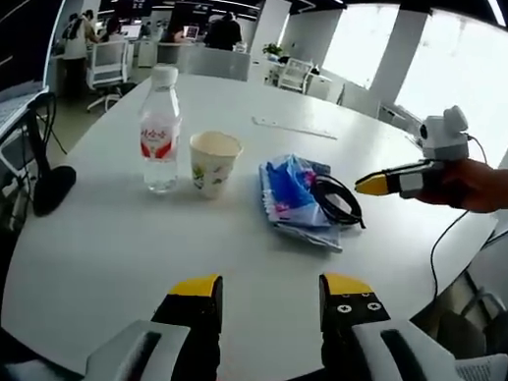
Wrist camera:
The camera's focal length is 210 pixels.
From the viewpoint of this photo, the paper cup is 250 millimeters away.
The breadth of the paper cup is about 58 millimeters.
